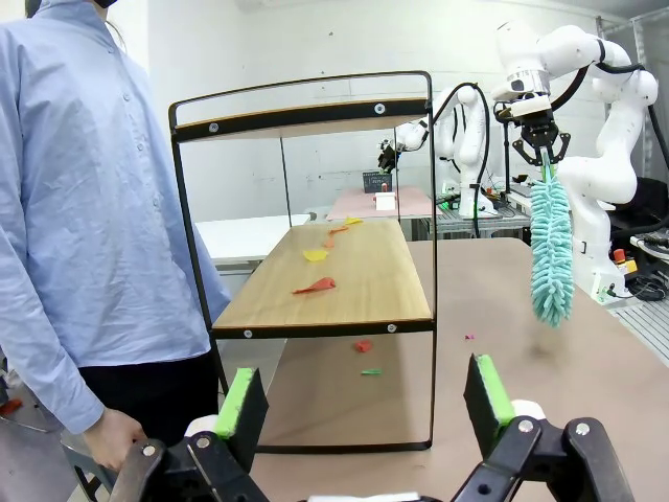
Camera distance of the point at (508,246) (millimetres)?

approximately 999 millimetres

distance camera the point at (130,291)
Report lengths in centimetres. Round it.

approximately 45 centimetres

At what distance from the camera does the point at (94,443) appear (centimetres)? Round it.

approximately 35 centimetres

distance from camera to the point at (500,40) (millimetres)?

approximately 649 millimetres

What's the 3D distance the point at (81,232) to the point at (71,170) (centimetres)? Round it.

approximately 8 centimetres

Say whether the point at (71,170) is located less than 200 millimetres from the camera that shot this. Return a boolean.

false

